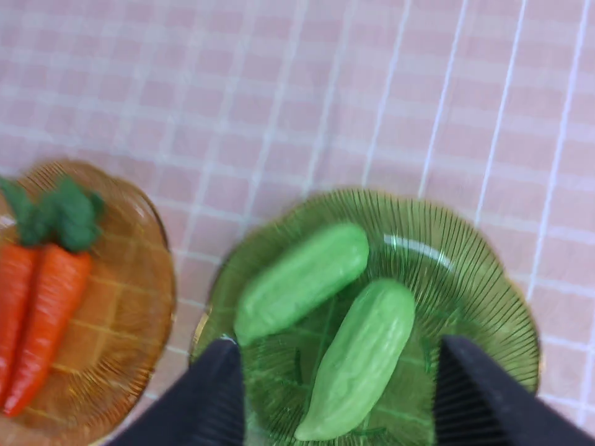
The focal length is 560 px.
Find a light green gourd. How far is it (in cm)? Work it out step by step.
Location: (362, 354)
Endpoints: (327, 350), (388, 381)
Span in the image = √((388 − 327)² + (381 − 350)²) = 68 px
Real span ≈ 4.0 cm
Distance from the camera = focal length × real span ÷ span in the image = 560 × 4.0 ÷ 68 = 32.9 cm
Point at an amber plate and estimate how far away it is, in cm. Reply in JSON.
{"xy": [120, 326], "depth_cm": 45.1}
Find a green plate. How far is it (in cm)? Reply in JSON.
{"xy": [431, 251], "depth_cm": 38.9}
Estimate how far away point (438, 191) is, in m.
0.409
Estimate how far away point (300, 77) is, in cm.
45.2
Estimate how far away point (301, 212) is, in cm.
39.4
